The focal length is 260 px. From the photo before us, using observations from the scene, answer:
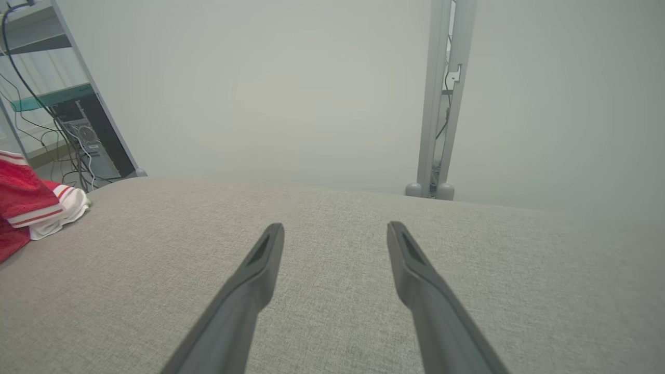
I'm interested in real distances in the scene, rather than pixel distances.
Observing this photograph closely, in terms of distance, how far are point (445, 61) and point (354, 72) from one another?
0.597ft

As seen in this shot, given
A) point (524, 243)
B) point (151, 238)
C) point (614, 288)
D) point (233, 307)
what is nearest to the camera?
point (233, 307)

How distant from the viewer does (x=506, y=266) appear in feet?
0.775

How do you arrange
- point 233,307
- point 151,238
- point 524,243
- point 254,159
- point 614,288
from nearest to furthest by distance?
1. point 233,307
2. point 614,288
3. point 524,243
4. point 151,238
5. point 254,159

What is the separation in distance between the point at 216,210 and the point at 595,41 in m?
0.671

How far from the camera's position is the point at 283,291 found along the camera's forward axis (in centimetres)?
23.0

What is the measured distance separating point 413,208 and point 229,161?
62.9cm

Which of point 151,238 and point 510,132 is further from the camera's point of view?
point 510,132

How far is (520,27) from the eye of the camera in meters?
0.425

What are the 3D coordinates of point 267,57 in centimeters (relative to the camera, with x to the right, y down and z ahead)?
(-14.7, -34.8, 58.6)

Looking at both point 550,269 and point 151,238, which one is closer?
point 550,269

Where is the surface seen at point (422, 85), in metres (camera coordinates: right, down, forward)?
(0.187, -0.254, 0.525)

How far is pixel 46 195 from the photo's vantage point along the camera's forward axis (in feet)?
1.179

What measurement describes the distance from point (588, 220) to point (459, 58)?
361mm

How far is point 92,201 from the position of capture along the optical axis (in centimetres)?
44.8

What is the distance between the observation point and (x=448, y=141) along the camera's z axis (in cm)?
57.2

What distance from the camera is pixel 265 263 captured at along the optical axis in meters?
0.082

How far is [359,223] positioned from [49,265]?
1.256ft

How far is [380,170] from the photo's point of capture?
0.657 metres

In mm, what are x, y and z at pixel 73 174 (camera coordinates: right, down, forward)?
(-1653, -216, 1586)

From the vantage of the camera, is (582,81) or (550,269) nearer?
(550,269)

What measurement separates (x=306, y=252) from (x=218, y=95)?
1.965 ft

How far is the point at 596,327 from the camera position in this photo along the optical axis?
0.179 metres
